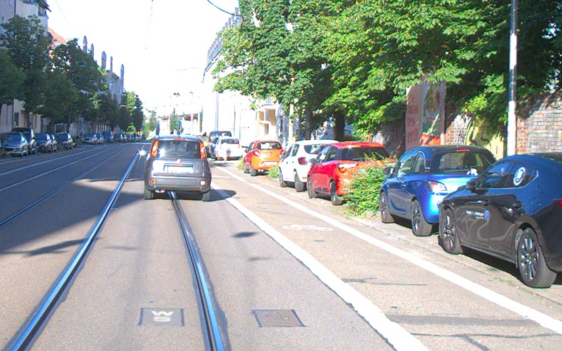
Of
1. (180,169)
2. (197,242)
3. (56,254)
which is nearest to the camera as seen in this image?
(56,254)

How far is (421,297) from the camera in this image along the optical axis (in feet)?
28.2

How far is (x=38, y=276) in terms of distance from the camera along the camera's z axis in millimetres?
8980

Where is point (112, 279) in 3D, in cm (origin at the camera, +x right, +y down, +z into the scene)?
(-179, 105, 892)

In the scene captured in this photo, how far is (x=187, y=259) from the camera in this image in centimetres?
1052

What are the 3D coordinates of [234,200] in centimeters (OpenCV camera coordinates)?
(-112, 59, 2042)

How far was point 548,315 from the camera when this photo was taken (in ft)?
26.3

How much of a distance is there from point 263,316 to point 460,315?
71.7 inches

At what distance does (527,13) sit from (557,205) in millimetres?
11965

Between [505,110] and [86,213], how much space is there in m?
9.70

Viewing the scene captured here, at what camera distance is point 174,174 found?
1924 centimetres

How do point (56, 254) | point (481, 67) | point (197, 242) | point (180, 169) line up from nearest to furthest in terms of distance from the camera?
point (56, 254), point (197, 242), point (180, 169), point (481, 67)

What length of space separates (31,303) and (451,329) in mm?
3717

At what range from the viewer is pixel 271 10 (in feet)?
105

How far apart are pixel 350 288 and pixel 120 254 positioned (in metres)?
3.37

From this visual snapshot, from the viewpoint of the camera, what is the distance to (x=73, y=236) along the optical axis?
12.3 m

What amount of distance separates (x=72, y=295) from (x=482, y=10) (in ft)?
53.7

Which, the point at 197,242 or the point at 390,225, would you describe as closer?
the point at 197,242

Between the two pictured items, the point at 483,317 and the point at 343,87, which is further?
the point at 343,87

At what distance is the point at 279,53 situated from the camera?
3193 centimetres

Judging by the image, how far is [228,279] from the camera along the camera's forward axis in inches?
358

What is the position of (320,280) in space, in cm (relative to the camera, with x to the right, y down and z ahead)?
(42, 109, 934)

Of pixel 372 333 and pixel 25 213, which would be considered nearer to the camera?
pixel 372 333
